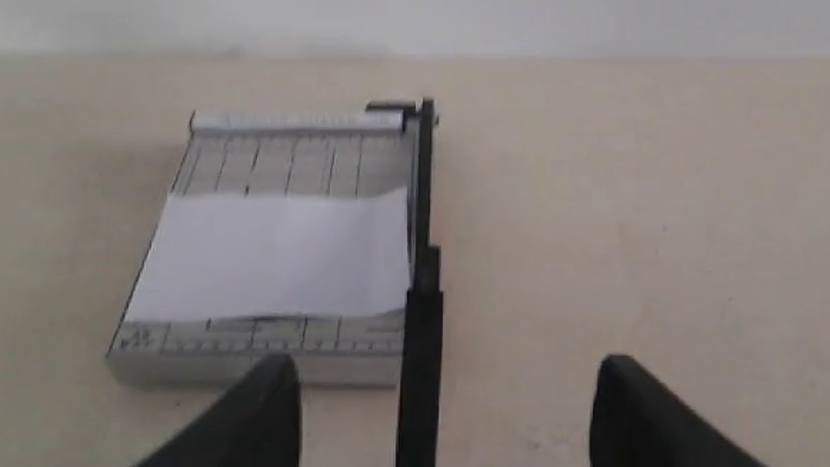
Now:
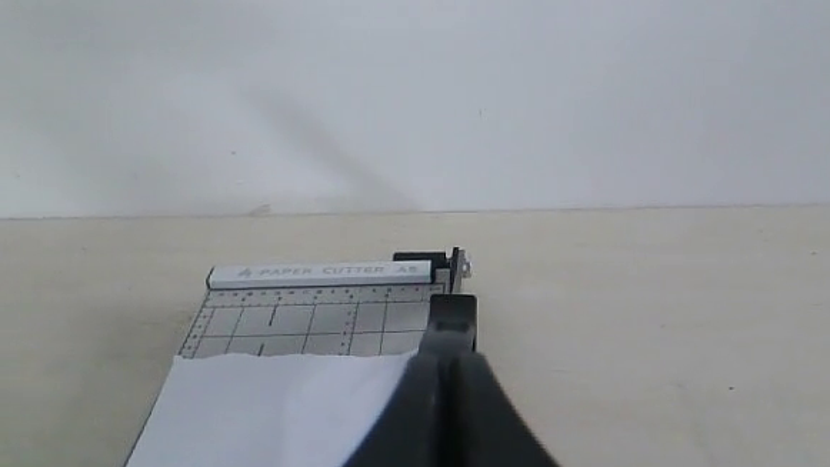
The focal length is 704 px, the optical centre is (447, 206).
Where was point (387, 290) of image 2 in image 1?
[361, 139]
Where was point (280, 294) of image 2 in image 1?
[260, 139]
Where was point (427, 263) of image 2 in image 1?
[399, 114]
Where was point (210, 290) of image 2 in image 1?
[193, 133]
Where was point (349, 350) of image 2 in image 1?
[328, 192]
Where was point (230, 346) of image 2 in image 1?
[219, 185]
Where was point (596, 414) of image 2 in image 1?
[542, 249]
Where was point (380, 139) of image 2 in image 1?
out of view
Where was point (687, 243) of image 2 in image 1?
[639, 96]
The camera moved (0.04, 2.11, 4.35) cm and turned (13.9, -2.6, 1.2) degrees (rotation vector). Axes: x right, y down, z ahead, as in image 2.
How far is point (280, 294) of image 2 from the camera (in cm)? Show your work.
Same point in image 1: (260, 139)
Lens distortion: small
With the camera's turn undone = (260, 139) rotated by (-13.9, 2.6, -1.2) degrees = (293, 314)
Shift in y = 314 - 294 = 20 px
Pixels from centre = 314 - 206 = 108 px
Depth = (focal length * move down - pixels from centre * move ahead) / shift = (704 * 2.11 - 108 * 4.35) / 20 = (1485.44 - 469.8) / 20 = 1015.64 / 20 = 50.8 cm
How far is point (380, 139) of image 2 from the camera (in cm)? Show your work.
Same point in image 1: out of view, so can't triangulate
Depth by eye ~ 62.1 cm
